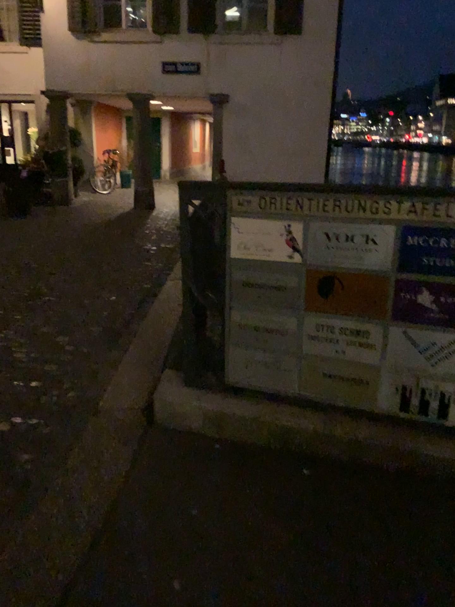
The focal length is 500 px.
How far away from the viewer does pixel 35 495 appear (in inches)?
82.6

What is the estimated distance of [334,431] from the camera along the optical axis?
2178 mm

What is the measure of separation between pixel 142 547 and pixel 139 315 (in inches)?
110

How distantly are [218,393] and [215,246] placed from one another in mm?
924

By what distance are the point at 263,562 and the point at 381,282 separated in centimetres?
111

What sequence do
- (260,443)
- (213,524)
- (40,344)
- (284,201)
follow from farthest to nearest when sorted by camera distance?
(40,344), (260,443), (284,201), (213,524)

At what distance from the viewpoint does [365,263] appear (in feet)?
6.57

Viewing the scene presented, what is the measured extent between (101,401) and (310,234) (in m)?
1.52

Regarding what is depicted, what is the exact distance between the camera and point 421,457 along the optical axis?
6.76 feet

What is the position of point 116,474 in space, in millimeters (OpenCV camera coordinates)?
(-480, 771, 2186)

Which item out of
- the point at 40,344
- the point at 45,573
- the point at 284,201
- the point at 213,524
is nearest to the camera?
the point at 45,573

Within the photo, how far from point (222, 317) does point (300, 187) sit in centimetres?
73

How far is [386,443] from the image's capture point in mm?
2100

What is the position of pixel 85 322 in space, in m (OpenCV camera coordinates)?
(-1.17, 0.21, 4.16)

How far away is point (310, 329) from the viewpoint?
7.12 ft

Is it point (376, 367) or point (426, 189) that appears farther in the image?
point (376, 367)

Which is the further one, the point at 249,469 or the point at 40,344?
the point at 40,344

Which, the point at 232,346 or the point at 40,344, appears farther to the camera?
the point at 40,344

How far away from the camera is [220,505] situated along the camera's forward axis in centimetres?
194

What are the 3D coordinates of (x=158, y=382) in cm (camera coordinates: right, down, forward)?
(-36, 45, 269)

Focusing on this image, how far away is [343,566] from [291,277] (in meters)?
1.09

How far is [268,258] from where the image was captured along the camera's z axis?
2156 millimetres

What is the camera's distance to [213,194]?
2.21 m
